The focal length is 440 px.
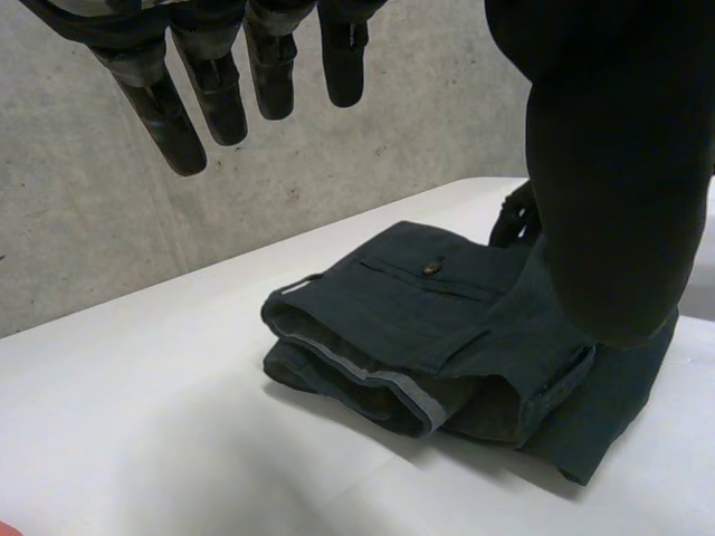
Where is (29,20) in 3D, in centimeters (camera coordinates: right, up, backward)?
(-40.0, 30.6, -53.1)

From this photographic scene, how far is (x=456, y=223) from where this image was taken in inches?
25.47

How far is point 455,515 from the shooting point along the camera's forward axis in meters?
0.199

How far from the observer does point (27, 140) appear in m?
0.549

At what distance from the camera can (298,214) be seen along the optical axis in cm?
78.6

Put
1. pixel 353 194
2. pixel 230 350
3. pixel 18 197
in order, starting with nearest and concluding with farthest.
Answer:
1. pixel 230 350
2. pixel 18 197
3. pixel 353 194

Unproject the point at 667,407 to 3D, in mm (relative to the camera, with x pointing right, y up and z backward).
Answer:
(168, -74, -236)

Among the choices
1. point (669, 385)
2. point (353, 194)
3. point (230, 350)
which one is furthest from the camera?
point (353, 194)

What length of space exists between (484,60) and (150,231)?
79.3 centimetres

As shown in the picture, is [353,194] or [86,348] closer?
[86,348]

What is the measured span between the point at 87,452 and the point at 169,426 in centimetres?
5.5

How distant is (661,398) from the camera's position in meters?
0.243

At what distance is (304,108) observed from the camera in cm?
75.4

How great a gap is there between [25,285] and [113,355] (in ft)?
0.810

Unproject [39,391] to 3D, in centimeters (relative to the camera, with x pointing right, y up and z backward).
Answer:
(-29.2, -11.0, -39.8)

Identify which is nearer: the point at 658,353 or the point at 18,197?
the point at 658,353

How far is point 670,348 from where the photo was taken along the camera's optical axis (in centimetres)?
28.1

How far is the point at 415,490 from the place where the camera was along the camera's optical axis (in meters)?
0.216

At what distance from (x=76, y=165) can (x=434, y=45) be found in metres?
0.692

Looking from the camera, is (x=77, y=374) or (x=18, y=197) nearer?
(x=77, y=374)

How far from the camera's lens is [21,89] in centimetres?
53.8

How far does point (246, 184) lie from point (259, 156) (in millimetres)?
52

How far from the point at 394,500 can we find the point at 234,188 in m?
0.599
